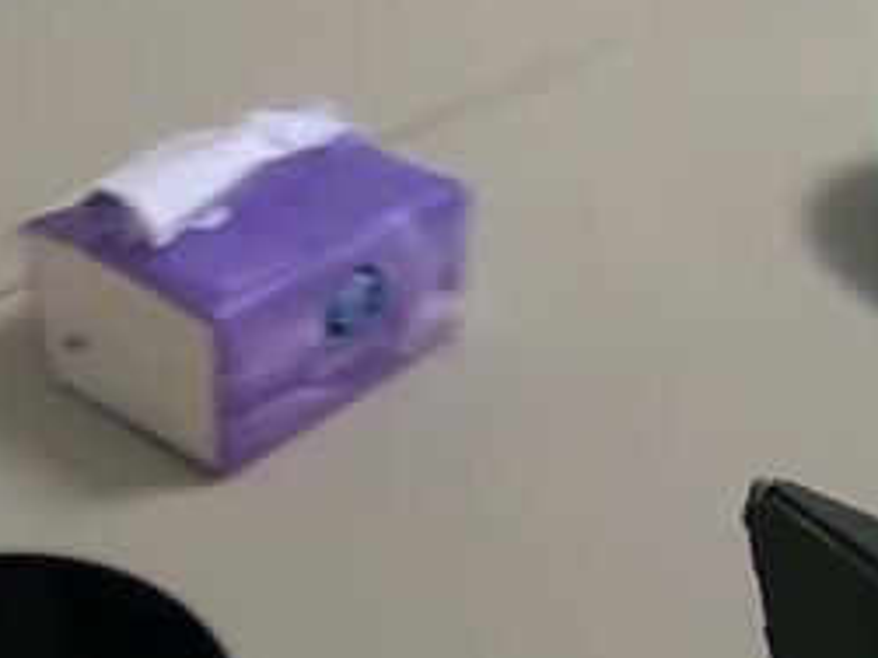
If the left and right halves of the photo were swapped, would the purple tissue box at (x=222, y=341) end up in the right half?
Yes.
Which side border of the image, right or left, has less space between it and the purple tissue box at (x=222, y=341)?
Left.
